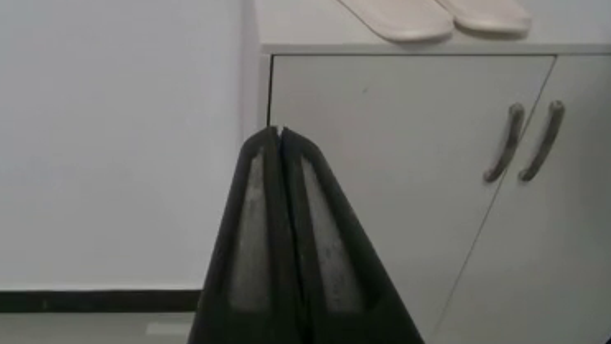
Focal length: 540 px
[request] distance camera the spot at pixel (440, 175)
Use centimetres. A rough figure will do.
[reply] 53 centimetres
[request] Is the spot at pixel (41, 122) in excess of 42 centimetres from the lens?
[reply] yes
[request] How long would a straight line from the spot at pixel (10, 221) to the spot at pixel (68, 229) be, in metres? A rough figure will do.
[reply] 0.09 metres
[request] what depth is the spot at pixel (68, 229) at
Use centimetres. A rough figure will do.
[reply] 87 centimetres
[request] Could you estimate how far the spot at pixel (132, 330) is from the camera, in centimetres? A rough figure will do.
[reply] 99 centimetres
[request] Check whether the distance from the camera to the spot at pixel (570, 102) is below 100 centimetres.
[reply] yes
